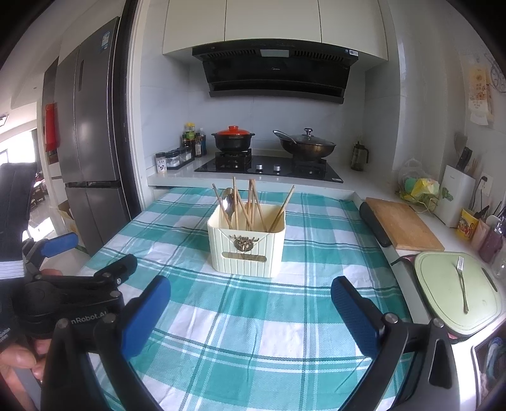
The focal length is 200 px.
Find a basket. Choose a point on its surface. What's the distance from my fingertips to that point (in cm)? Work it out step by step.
Where the fingertips would meet: at (251, 272), depth ~ 12.9 cm
Basket: at (241, 251), depth ~ 40.2 cm
Ahead = object depth - fingertip depth = 40.2 - 12.9 = 27.3 cm
Right of the fingertips ~ -1.9 cm
Down from the fingertips ~ 3.2 cm
Straight-line distance = sqrt(ahead**2 + right**2 + down**2) = sqrt(27.3**2 + (-1.9)**2 + 3.2**2) = 27.6 cm
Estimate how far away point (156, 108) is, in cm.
86.8
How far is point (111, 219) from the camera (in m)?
1.048
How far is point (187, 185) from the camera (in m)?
0.901
